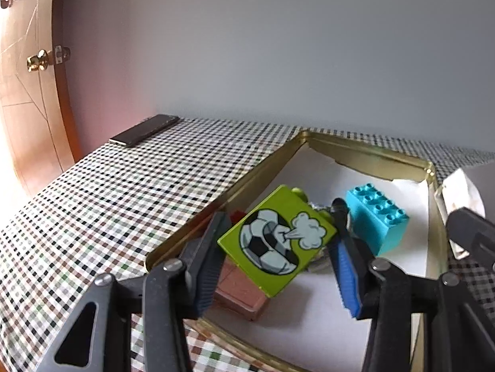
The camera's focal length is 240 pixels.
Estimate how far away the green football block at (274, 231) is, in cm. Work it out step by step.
Actual span: about 3.1 cm
Opposite edges: (253, 208), (307, 266)
Apparent span = sqrt((307 - 253)^2 + (266 - 208)^2) = 79 px
Distance from the camera = focal length * actual span / apparent span = 240 * 3.1 / 79 = 9.4 cm
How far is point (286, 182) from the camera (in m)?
0.29
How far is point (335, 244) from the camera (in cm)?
9.4
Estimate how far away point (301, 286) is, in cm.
17.2
